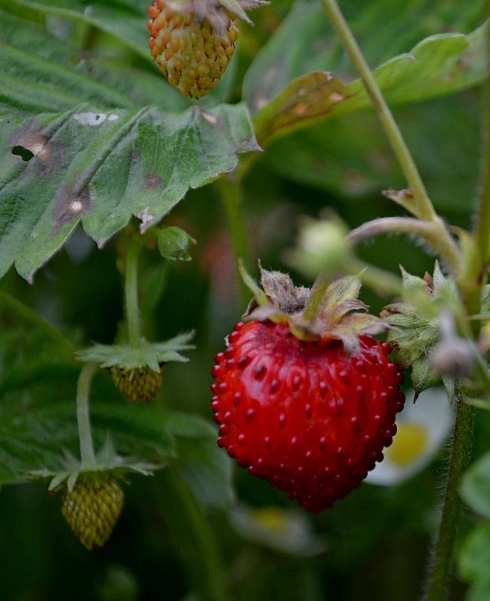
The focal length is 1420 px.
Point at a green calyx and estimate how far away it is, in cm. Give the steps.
Location: (314, 308)
Opposite edges: (245, 282), (389, 327)
Size in pixels = √((389 − 245)² + (327 − 282)²) = 151 px
True size ≈ 1.3 cm
Depth = focal length × true size ÷ size in pixels = 1420 × 1.3 ÷ 151 = 12.2 cm
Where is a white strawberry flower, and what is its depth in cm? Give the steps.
Location: (415, 437)
Opposite edges: (383, 485), (445, 391)
Size in pixels = √((445 − 383)² + (485 − 391)²) = 113 px
True size ≈ 1.4 cm
Depth = focal length × true size ÷ size in pixels = 1420 × 1.4 ÷ 113 = 17.6 cm
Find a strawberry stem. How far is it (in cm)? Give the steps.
Location: (235, 228)
Opposite edges: (228, 176), (246, 304)
Size in pixels = √((246 − 228)² + (304 − 176)²) = 129 px
True size ≈ 1.4 cm
Depth = focal length × true size ÷ size in pixels = 1420 × 1.4 ÷ 129 = 15.4 cm
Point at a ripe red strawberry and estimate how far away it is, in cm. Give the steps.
Location: (306, 408)
Opposite edges: (216, 360), (383, 446)
Size in pixels = √((383 − 216)² + (446 − 360)²) = 188 px
True size ≈ 1.5 cm
Depth = focal length × true size ÷ size in pixels = 1420 × 1.5 ÷ 188 = 11.3 cm
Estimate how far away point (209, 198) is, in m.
0.203
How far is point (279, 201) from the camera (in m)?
0.210
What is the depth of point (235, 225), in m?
0.151
